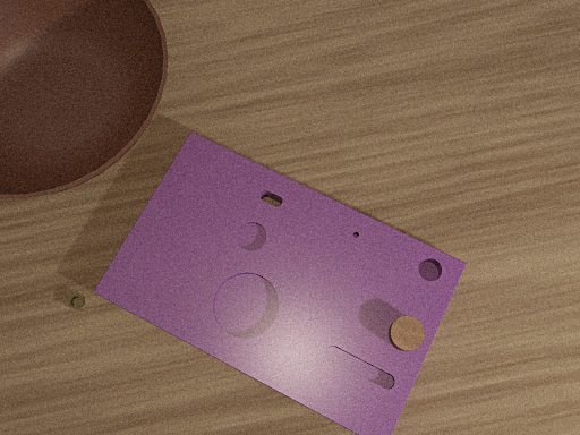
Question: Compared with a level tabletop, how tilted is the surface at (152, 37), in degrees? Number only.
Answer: 62

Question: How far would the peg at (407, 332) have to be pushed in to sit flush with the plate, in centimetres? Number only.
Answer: 1.1

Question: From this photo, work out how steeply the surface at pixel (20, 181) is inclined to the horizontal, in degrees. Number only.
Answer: 47

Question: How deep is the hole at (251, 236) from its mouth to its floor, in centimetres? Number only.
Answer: 0.3

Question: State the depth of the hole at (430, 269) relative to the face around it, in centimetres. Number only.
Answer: 1.0

